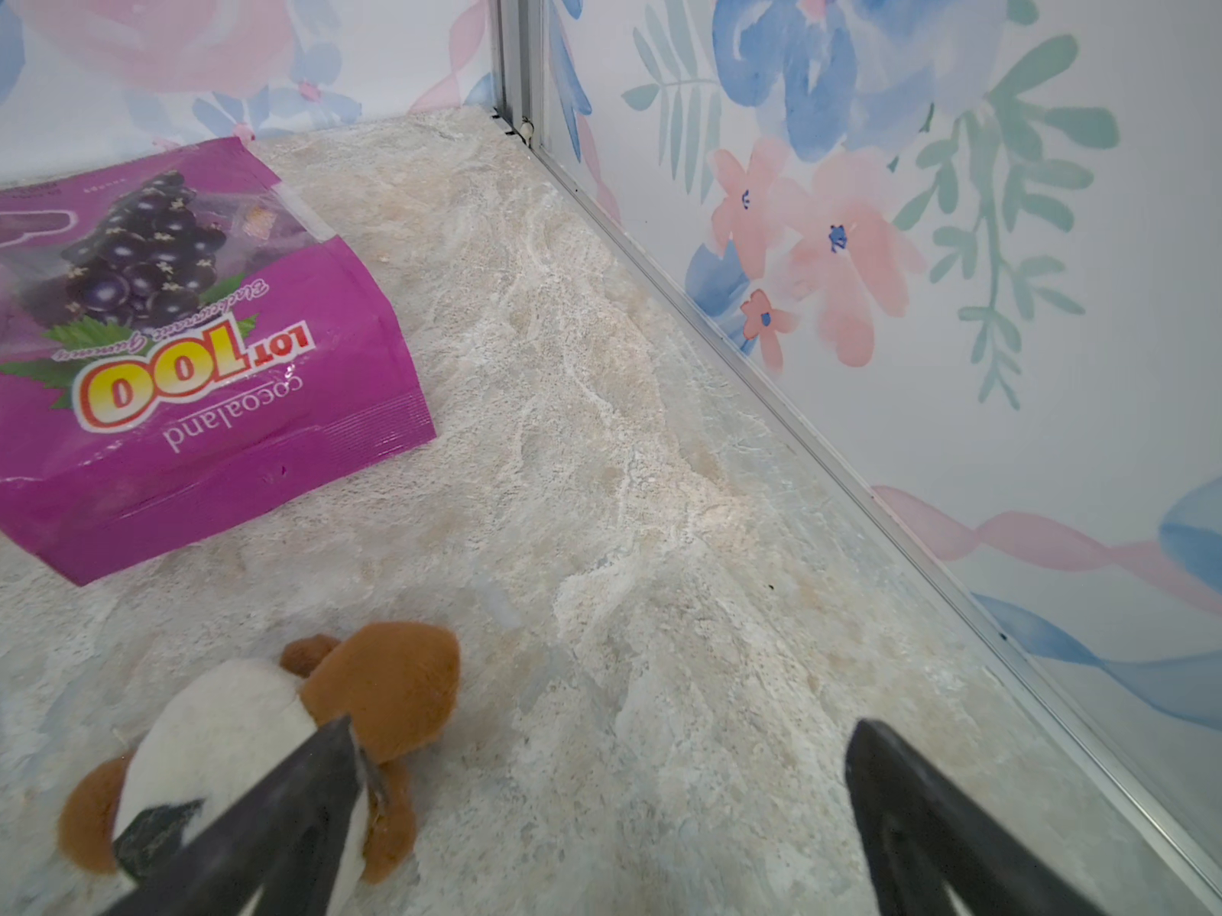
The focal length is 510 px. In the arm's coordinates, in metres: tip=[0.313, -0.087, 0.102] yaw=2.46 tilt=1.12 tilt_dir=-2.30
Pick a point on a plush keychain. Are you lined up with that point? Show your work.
Plush keychain: pixel (242, 716)
Going straight down, the gripper lands at: (591, 809)
Gap right in the picture ~ -0.101 m
Gap up in the picture ~ 0.017 m
Picture right, in the arm's axes = (cos(yaw), sin(yaw)) = (cos(2.46), sin(2.46)) = (-0.777, 0.630)
Picture up, in the arm's axes = (-sin(yaw), cos(yaw)) = (-0.630, -0.777)
Move = gap right * picture right + gap up * picture up = -0.101 * (-0.777, 0.630) + 0.017 * (-0.630, -0.777) = (0.068, -0.077) m
New position = tip + move = (0.313, -0.087) + (0.068, -0.077) = (0.381, -0.164) m
Distance to move = sqrt(0.068**2 + (-0.077)**2) = 0.103 m
Lined up (within 0.02 m)? 0.103 >= 0.02, so no
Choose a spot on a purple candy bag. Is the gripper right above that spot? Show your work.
Purple candy bag: pixel (170, 364)
Going straight down, the gripper lands at: (591, 809)
Gap right in the picture ~ -0.152 m
Gap up in the picture ~ 0.113 m
Picture right, in the arm's axes = (cos(yaw), sin(yaw)) = (cos(2.46), sin(2.46)) = (-0.777, 0.630)
Picture up, in the arm's axes = (-sin(yaw), cos(yaw)) = (-0.630, -0.777)
Move = gap right * picture right + gap up * picture up = -0.152 * (-0.777, 0.630) + 0.113 * (-0.630, -0.777) = (0.047, -0.184) m
New position = tip + move = (0.313, -0.087) + (0.047, -0.184) = (0.360, -0.271) m
Distance to move = sqrt(0.047**2 + (-0.184)**2) = 0.190 m
Lined up (within 0.02 m)? 0.190 >= 0.02, so no
